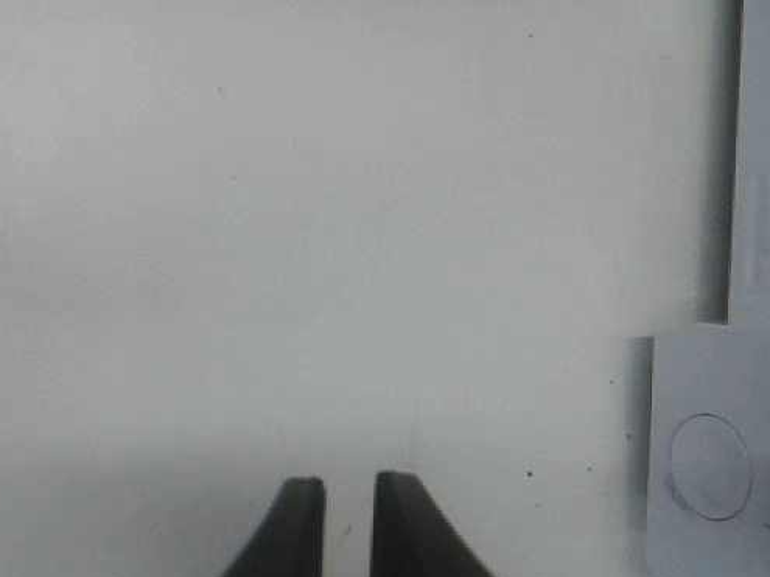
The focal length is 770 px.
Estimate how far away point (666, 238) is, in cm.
31.4
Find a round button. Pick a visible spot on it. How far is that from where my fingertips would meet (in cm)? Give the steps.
Where the fingertips would meet: at (349, 531), depth ~ 12.0 cm
Round button: at (710, 454), depth ~ 26.4 cm
Ahead = object depth - fingertip depth = 26.4 - 12.0 = 14.4 cm
Right of the fingertips ~ 12.2 cm
Down from the fingertips ~ 1.1 cm
Total distance = sqrt(ahead**2 + right**2 + down**2) = sqrt(14.4**2 + 12.2**2 + 1.1**2) = 18.9 cm
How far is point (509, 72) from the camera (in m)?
0.29
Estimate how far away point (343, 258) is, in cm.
27.0
